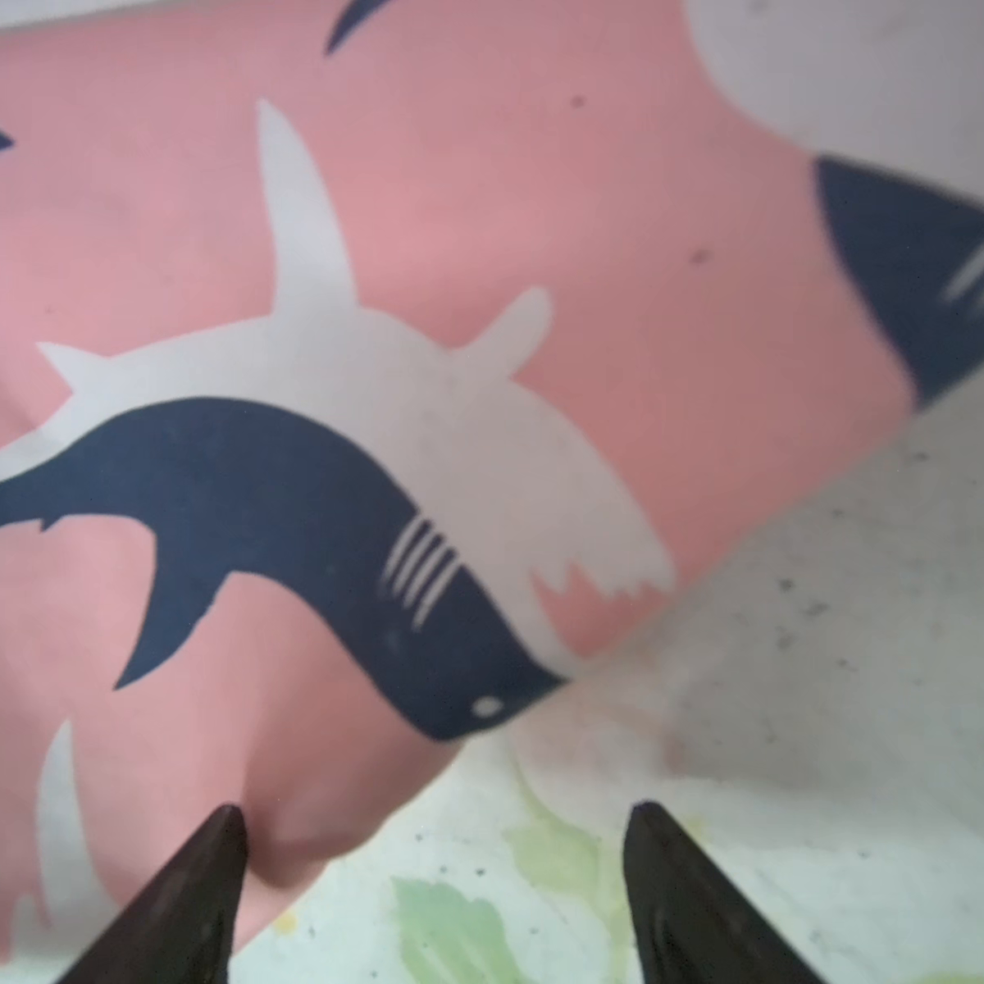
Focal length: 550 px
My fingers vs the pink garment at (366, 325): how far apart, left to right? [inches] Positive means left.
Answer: +0.4
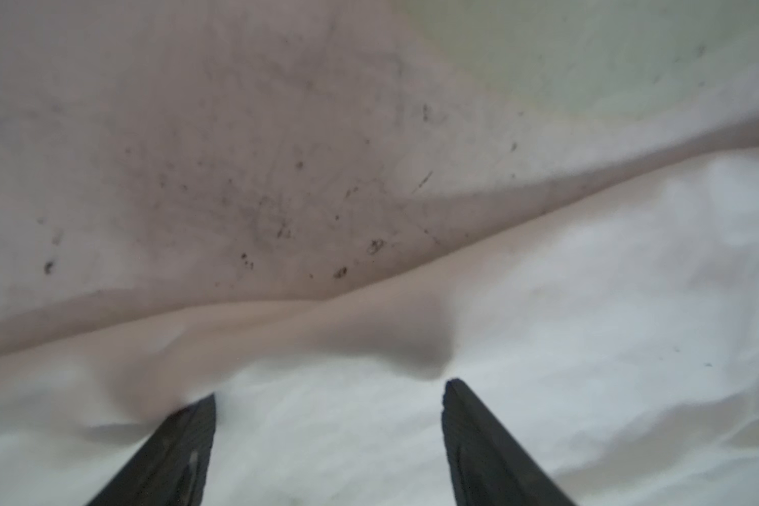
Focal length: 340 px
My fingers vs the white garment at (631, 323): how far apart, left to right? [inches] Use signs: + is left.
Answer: -4.1
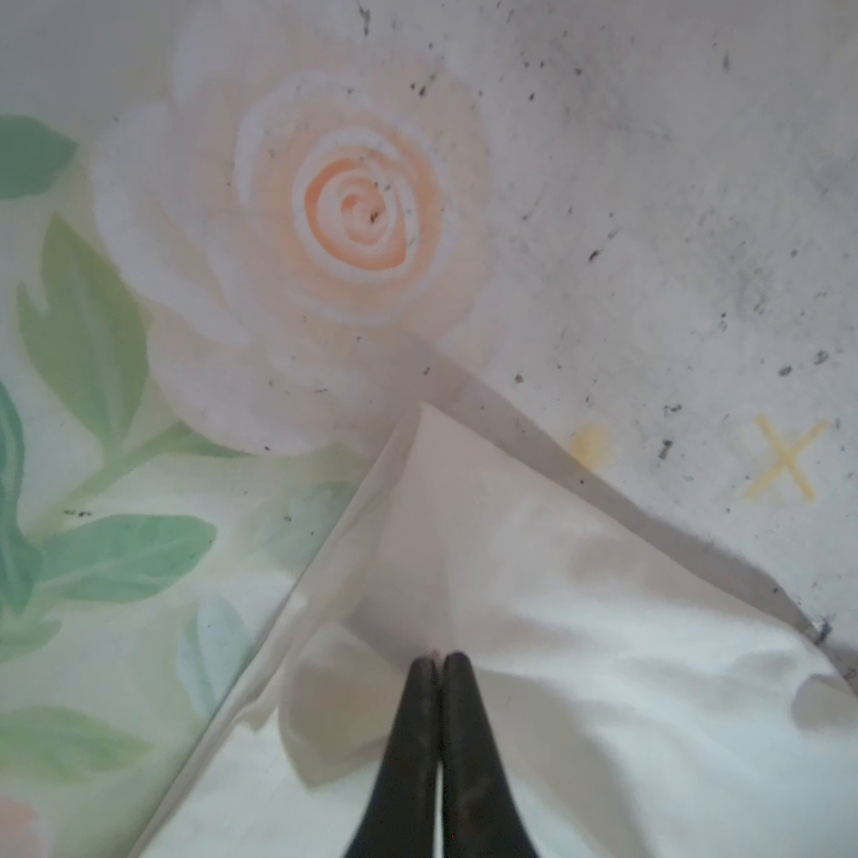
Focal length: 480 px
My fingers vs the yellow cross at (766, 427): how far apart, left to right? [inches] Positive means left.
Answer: -3.8
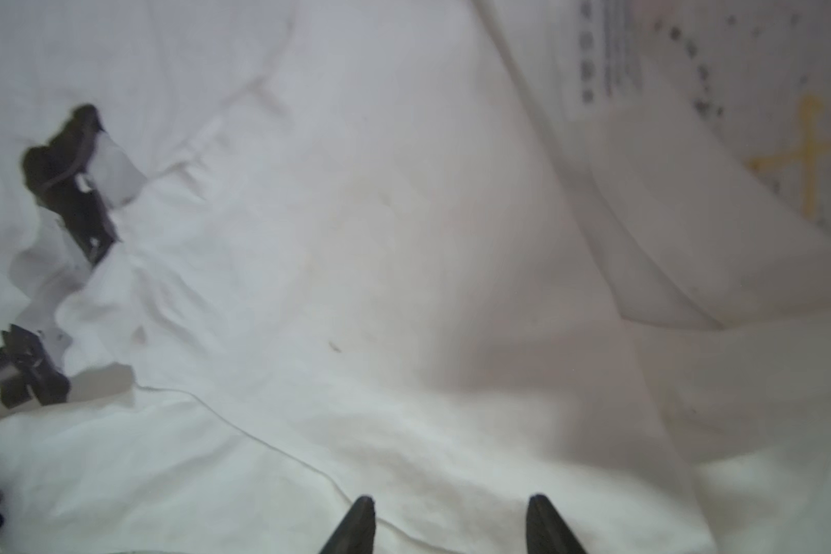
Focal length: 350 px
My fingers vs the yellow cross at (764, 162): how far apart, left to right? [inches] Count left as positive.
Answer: -3.2
